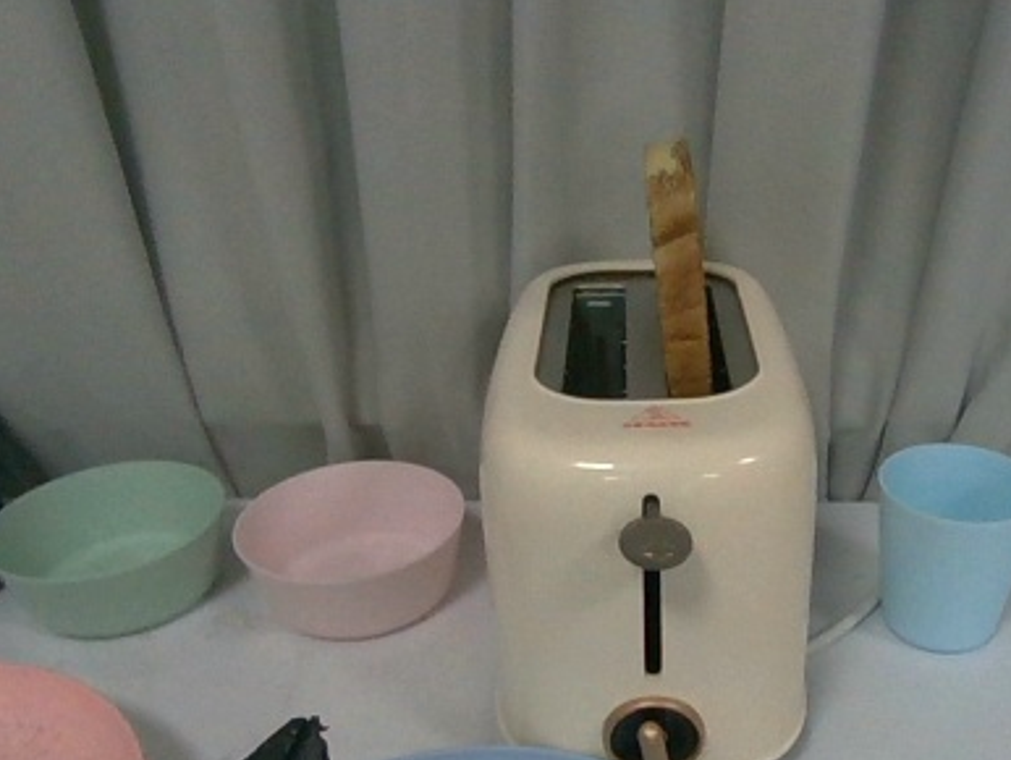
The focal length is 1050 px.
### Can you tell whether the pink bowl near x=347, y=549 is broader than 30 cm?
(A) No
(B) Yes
(A) No

